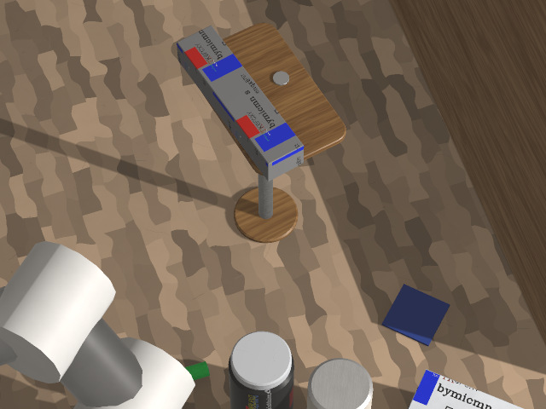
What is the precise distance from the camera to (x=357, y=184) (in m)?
2.19

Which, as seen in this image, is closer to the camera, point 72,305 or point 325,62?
point 72,305

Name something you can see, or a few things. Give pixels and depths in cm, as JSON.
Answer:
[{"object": "tile", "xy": [415, 314], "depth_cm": 208.4}, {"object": "coin", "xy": [281, 77], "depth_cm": 194.2}]

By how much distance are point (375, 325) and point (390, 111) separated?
12.63 inches

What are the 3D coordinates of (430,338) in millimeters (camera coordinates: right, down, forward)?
(192, 164, 2067)

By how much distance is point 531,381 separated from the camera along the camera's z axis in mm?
2041

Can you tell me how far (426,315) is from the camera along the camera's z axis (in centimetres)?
208.3

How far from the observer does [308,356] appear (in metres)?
2.06

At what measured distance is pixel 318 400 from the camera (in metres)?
1.91

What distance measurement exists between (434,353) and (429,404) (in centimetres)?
12.4

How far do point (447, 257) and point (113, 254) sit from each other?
42.0 centimetres

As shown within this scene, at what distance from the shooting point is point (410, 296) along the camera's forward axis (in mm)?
2097

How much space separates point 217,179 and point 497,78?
64.0 cm

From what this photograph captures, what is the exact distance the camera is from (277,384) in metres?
1.90

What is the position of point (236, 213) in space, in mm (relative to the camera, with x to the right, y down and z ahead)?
(-46, 11, 2154)

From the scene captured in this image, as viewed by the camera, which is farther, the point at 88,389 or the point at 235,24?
the point at 235,24

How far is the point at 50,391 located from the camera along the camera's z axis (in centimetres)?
203.4

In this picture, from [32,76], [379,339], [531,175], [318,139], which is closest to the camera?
[318,139]
